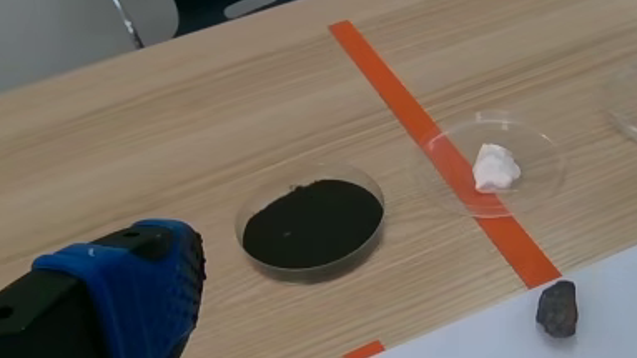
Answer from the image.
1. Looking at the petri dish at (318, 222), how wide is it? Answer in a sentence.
It's about 3.4 inches across.
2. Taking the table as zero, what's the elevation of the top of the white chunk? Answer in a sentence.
Its top is 0.6 inches up.
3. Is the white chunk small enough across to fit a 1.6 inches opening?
yes
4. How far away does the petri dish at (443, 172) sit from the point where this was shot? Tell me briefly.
16.1 inches, roughly.
